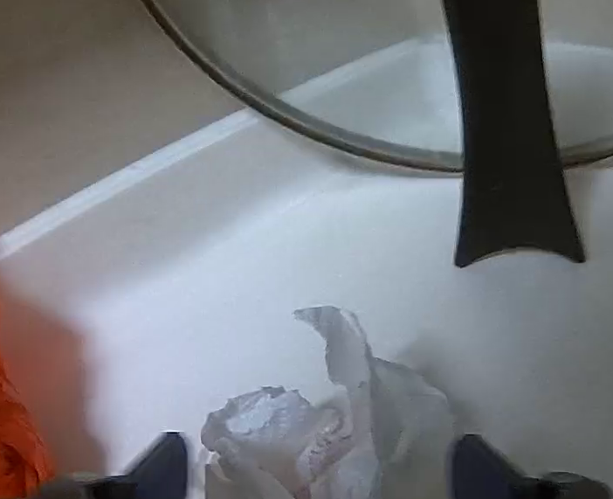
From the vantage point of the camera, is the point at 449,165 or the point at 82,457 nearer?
the point at 82,457

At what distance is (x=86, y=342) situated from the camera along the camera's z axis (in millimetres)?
309

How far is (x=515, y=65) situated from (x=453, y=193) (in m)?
0.132

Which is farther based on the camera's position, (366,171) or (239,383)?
(366,171)

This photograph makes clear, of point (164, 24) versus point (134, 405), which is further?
point (164, 24)

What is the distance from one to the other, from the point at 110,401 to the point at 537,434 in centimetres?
17.3

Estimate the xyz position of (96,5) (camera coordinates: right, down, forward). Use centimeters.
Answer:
(-10.6, -12.4, 30.4)

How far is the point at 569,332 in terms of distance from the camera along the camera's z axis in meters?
0.238

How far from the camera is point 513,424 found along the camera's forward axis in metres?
0.206

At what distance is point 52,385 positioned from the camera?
285mm

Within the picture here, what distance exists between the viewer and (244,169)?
370 mm

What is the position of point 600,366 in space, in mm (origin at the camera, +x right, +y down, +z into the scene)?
(106, 41, 217)

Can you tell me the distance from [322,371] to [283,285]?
0.227 feet

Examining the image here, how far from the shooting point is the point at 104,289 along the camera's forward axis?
0.331 metres

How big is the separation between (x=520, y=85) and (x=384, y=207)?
135 millimetres

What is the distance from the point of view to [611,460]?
0.182m

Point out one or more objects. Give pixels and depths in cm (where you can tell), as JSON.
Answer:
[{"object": "crumpled white tissue", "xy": [313, 455]}, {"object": "black handle", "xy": [504, 98], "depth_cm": 23.7}]

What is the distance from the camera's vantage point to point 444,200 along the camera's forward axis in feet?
1.145
